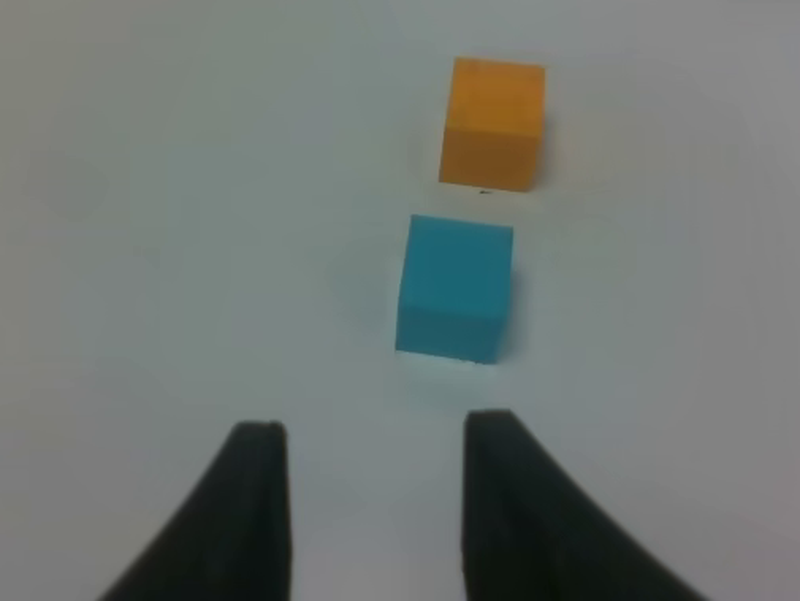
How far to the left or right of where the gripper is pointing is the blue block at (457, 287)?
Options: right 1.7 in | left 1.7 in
right 1.7 in
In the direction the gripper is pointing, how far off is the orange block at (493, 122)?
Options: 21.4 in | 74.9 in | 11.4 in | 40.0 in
11.4 in
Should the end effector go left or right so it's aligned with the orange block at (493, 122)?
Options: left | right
right
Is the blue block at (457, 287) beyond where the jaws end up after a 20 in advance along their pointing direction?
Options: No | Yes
No
